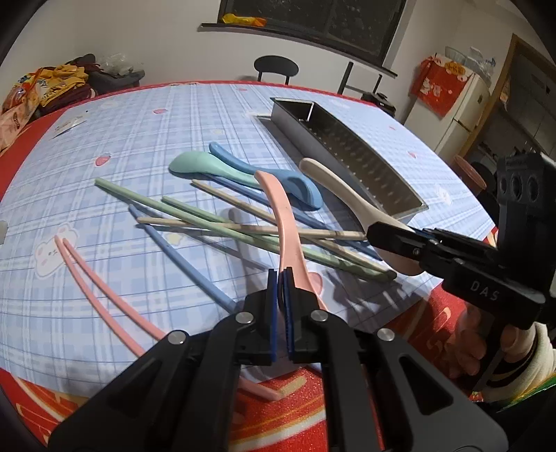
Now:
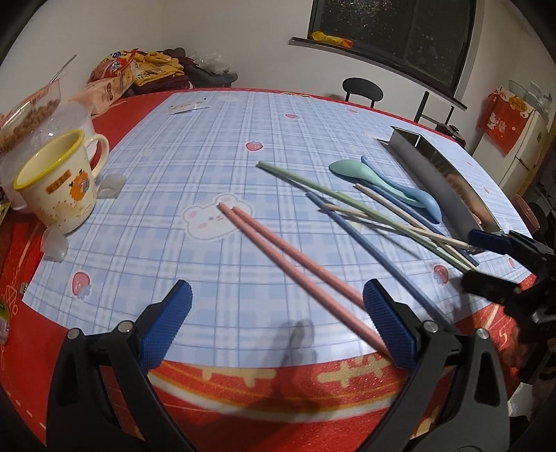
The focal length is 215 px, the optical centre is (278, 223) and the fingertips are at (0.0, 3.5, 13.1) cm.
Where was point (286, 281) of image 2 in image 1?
[93, 314]
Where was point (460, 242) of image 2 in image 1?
[347, 232]
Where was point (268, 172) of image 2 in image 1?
[102, 189]
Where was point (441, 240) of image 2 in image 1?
[310, 235]
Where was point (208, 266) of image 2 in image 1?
[46, 302]
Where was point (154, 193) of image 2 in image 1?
[22, 233]
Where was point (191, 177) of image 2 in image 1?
[45, 210]
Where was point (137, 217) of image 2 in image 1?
[12, 261]
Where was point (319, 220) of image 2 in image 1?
[133, 239]
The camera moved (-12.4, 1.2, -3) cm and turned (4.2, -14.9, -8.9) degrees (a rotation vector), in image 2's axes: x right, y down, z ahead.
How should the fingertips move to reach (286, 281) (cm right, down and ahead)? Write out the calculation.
In image 1: (93, 314)
Lens distortion: too large to triangulate
Depth by eye ≈ 16.2 cm
Right of the camera = (x − centre x) × depth ÷ focal length = (286 − 278) × 16.2 ÷ 215 = 0.6 cm
Down from the camera = (y − centre y) × depth ÷ focal length = (281 − 223) × 16.2 ÷ 215 = 4.4 cm
From the fingertips = (right, down, depth) − fingertips = (0.6, 4.4, 16.2) − (0.0, 3.5, 13.1) = (0.6, 0.9, 3.1) cm
Between the fingers? no
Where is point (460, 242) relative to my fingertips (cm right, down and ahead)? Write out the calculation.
In image 1: (347, 232)
Lens distortion: too large to triangulate
Depth by eye ≈ 19.9 cm
Right of the camera ≈ 23.3 cm
Down from the camera ≈ 2.4 cm
From the fingertips = (right, down, depth) − fingertips = (23.3, 2.4, 19.9) − (0.0, 3.5, 13.1) = (23.3, -1.1, 6.8) cm
Between the fingers? no
